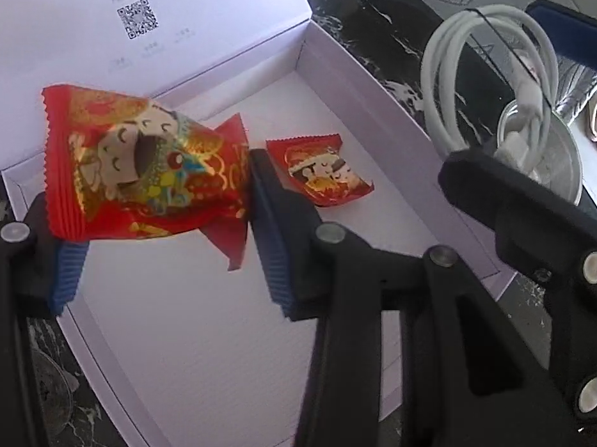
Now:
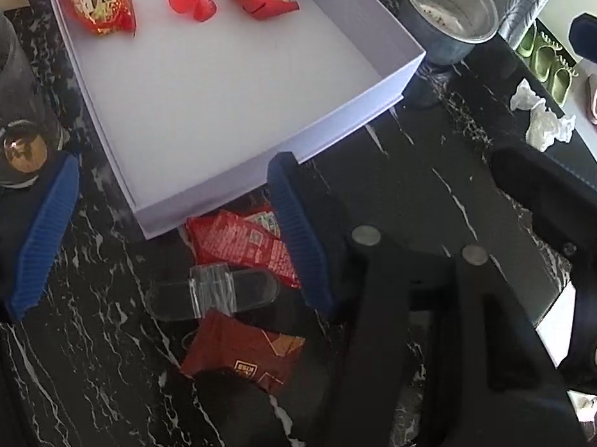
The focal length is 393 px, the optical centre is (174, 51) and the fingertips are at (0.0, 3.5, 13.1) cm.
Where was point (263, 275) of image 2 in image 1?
out of view
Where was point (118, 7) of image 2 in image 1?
[122, 217]
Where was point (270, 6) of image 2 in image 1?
[339, 195]
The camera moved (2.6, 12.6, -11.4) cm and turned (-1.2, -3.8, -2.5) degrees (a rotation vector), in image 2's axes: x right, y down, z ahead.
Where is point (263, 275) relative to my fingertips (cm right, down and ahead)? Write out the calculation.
Match in image 1: out of view, so can't triangulate
Estimated depth ~ 19.9 cm
Right of the camera ~ 5.2 cm
Down from the camera ~ 13.1 cm
From the fingertips = (right, down, depth) - fingertips = (5.2, 13.1, 19.9) - (0.0, 3.5, 13.1) = (5.2, 9.6, 6.8) cm
Is that point where the fingertips would close? no
